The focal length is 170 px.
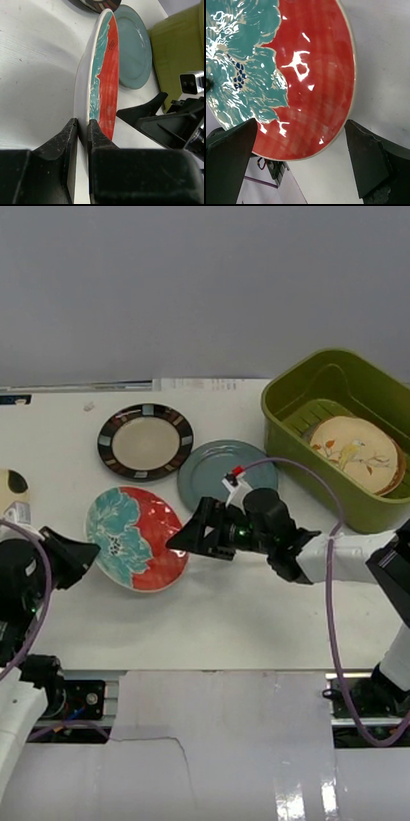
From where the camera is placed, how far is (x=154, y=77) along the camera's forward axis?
23.10 inches

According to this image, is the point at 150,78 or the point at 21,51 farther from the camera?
the point at 150,78

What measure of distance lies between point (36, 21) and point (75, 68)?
10.6cm

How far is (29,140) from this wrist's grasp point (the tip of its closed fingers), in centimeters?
14.8

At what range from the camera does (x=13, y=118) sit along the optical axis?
23.6cm

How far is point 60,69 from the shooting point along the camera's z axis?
0.988ft

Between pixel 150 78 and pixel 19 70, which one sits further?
pixel 150 78

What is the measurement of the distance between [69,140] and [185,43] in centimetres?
48.0

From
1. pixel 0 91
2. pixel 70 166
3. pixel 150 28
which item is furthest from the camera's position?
pixel 150 28

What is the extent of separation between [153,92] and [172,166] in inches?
22.36

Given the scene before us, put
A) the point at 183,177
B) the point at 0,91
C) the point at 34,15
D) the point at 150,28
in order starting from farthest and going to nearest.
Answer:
the point at 150,28 > the point at 34,15 > the point at 0,91 > the point at 183,177

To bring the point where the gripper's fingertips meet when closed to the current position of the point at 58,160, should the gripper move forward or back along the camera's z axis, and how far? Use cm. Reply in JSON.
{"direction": "back", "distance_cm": 9.5}

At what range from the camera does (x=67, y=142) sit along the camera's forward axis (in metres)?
0.089

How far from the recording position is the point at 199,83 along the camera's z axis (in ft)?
1.029

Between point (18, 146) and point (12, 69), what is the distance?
0.382 ft

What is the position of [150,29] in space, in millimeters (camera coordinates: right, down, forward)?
(151, -228, 536)

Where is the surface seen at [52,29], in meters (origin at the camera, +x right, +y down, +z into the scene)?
(-0.088, -0.129, 0.292)

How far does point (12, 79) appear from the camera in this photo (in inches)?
9.37

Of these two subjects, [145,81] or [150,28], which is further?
[150,28]

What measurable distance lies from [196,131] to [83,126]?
7.89 inches

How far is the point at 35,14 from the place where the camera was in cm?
26.7

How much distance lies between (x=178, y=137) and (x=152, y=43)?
35.8cm

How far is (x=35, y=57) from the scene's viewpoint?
26.5 centimetres

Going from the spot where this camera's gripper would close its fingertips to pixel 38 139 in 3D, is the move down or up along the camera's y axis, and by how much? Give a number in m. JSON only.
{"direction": "down", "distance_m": 0.042}

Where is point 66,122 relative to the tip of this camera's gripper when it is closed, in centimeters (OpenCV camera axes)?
(-5.0, 1.9, 15.8)

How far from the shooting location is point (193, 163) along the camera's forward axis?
34 millimetres

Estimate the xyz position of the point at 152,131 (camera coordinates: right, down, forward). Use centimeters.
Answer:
(7.6, 4.4, 25.6)
